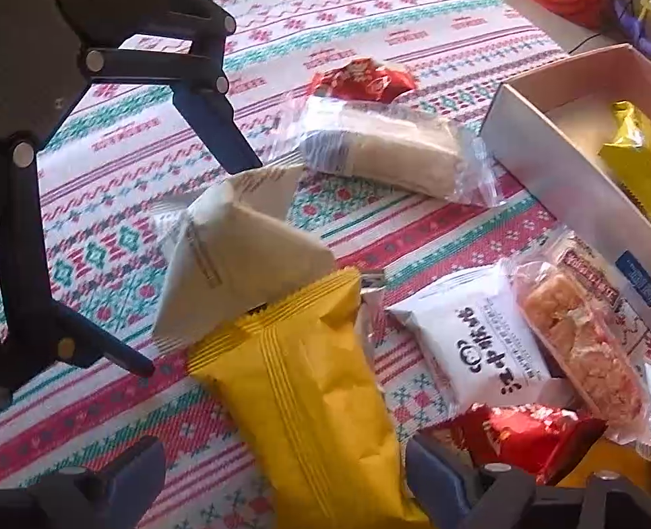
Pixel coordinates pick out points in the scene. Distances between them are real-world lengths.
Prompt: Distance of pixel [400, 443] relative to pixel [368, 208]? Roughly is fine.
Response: 12 centimetres

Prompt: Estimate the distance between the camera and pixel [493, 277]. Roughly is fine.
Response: 22 centimetres

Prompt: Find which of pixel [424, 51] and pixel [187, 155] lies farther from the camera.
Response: pixel [424, 51]

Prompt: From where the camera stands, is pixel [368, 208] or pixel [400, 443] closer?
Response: pixel [400, 443]

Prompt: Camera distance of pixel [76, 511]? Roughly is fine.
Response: 7 centimetres

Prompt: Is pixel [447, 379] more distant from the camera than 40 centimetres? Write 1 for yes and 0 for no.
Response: 0

